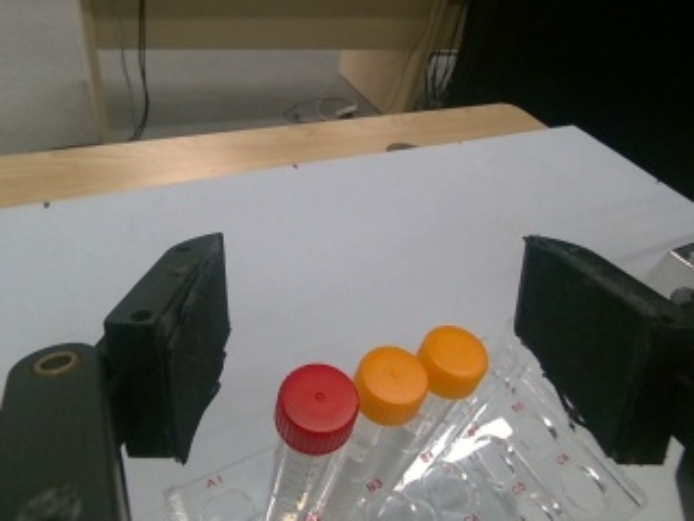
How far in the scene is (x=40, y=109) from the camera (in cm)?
166.4

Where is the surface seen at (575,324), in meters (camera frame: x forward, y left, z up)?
(0.087, -0.041, -0.012)

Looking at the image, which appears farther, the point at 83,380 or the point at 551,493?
the point at 551,493

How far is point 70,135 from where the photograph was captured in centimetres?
158.6

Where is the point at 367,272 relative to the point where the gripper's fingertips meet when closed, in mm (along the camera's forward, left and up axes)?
(232, -10, -7)

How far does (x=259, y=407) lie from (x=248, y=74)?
2211 millimetres

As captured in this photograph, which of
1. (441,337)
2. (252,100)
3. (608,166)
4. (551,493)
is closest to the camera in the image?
(441,337)

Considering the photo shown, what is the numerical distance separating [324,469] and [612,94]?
4.134ft

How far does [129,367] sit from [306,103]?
2161mm

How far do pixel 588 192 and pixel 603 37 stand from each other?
0.852 meters

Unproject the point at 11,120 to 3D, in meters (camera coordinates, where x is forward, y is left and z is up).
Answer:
(1.575, 1.167, 0.488)

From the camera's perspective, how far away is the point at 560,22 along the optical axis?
122.2cm

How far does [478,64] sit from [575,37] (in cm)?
31.2

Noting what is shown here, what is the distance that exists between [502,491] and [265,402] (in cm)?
12.9

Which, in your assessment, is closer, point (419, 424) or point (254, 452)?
point (419, 424)

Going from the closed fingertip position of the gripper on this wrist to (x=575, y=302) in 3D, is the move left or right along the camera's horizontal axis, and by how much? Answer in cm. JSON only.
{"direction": "right", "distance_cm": 3.7}

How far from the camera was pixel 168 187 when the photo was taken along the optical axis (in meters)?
0.369

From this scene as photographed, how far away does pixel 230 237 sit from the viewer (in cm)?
34.2

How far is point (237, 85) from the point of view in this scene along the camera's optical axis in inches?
82.76

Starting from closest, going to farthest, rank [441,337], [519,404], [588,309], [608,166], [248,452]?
1. [588,309]
2. [441,337]
3. [519,404]
4. [248,452]
5. [608,166]

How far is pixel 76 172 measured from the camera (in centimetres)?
39.2

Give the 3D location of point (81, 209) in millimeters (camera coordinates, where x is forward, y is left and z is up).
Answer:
(332, 193, 37)

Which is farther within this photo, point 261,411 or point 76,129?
point 76,129

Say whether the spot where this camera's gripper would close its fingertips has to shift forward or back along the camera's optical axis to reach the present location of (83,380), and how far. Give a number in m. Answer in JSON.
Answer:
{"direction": "back", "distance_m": 0.052}

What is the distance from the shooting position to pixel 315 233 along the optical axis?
1.192 ft

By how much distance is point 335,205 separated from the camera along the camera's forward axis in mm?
394

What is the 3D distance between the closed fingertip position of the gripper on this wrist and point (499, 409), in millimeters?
119
